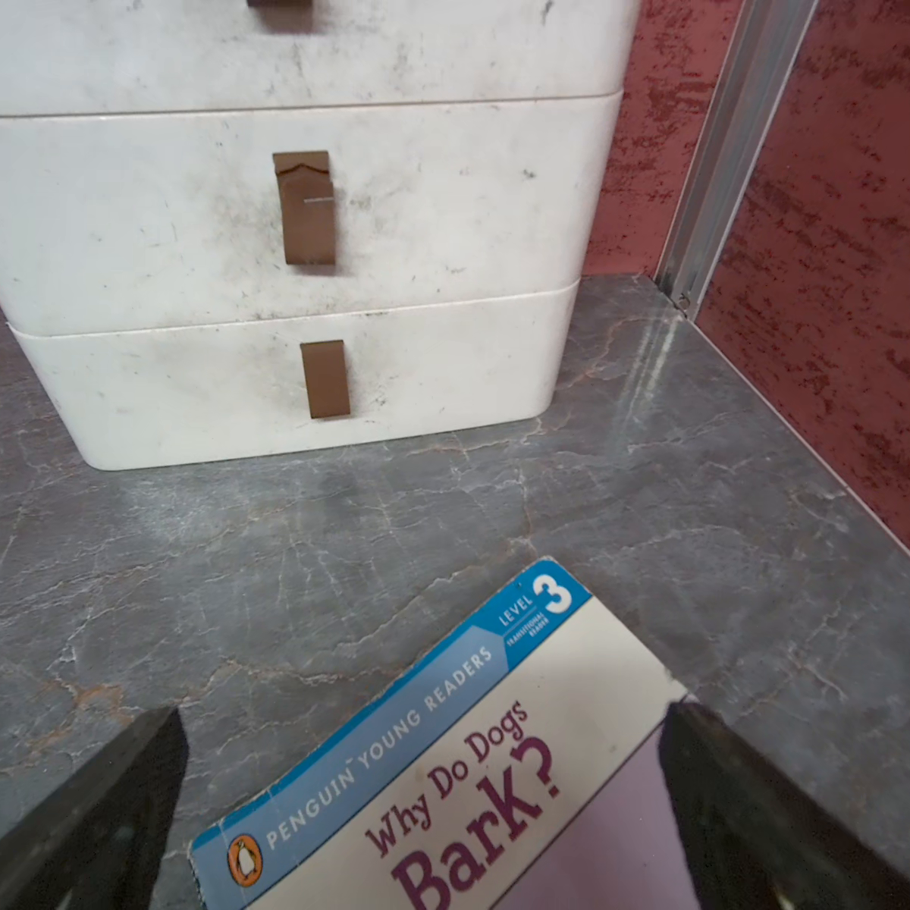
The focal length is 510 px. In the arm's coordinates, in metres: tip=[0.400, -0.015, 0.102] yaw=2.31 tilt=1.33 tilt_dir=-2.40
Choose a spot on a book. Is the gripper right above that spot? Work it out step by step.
Book: at (487, 791)
Going straight down, the gripper lands at: (421, 862)
Gap right in the image ≈ 0.021 m
Gap up in the image ≈ 0.016 m
Image right, in the arm's axes = (cos(yaw), sin(yaw)) = (cos(2.31), sin(2.31)) = (-0.674, 0.739)
Image up, in the arm's axes = (-sin(yaw), cos(yaw)) = (-0.739, -0.674)
Move = gap right × image right + gap up × image up = 0.021 × (-0.674, 0.739) + 0.016 × (-0.739, -0.674) = (-0.026, 0.005) m
New position = tip + move = (0.400, -0.015) + (-0.026, 0.005) = (0.374, -0.010) m
Length of the move = √((-0.026)² + 0.005²) = 0.026 m
Lined up (within 0.02 m)? 0.026 ≥ 0.02, so no
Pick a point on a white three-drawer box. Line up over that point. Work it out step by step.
White three-drawer box: at (274, 206)
Going straight down, the gripper lands at: (421, 862)
Gap right in the image ≈ -0.055 m
Gap up in the image ≈ 0.169 m
Image right, in the arm's axes = (cos(yaw), sin(yaw)) = (cos(2.31), sin(2.31)) = (-0.674, 0.739)
Image up, in the arm's axes = (-sin(yaw), cos(yaw)) = (-0.739, -0.674)
Move = gap right × image right + gap up × image up = -0.055 × (-0.674, 0.739) + 0.169 × (-0.739, -0.674) = (-0.088, -0.155) m
New position = tip + move = (0.400, -0.015) + (-0.088, -0.155) = (0.312, -0.170) m
Length of the move = √((-0.088)² + (-0.155)²) = 0.178 m
Lined up before moving (within 0.02 m)? 0.178 ≥ 0.02, so no
